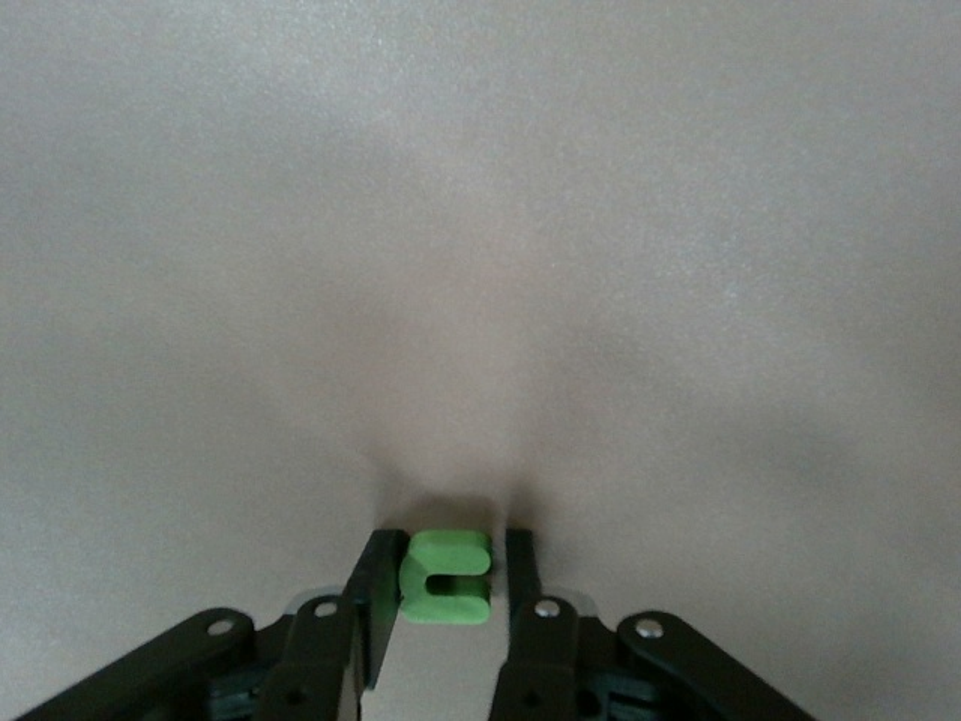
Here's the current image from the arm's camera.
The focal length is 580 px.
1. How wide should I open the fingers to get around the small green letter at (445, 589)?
The small green letter at (445, 589) is roughly 0.022m across.
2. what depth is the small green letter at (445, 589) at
Looking through the camera, the small green letter at (445, 589) is about 0.151m away.
